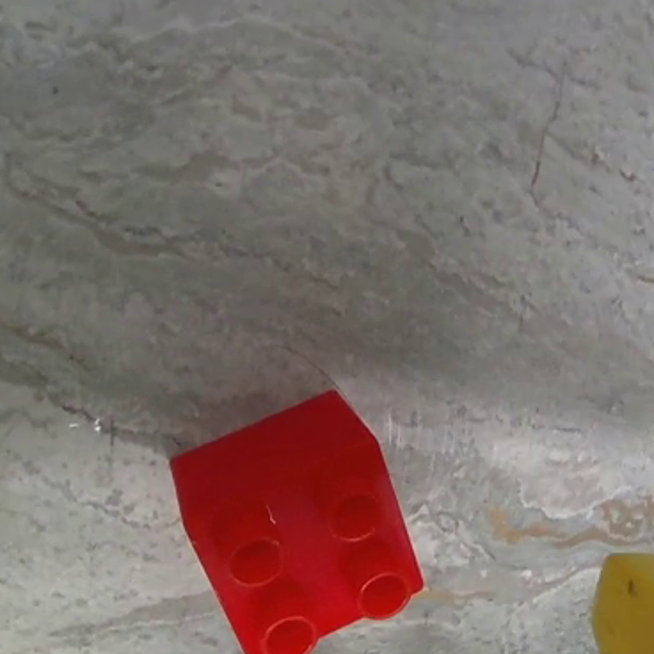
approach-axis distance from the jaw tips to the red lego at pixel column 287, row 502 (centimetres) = 1.3
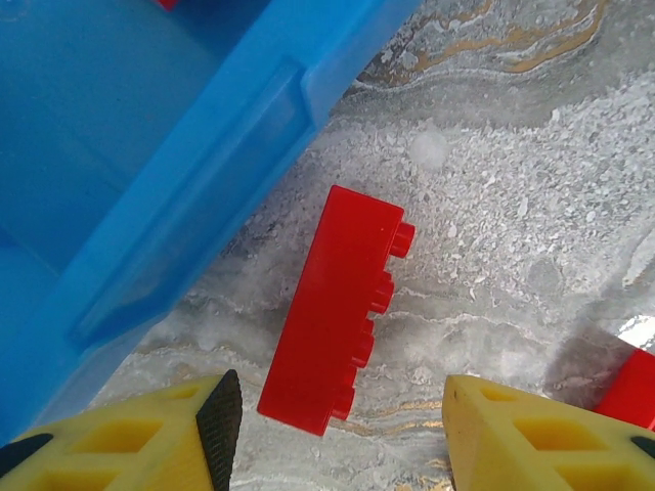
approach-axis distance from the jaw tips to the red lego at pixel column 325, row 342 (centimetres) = 1.3
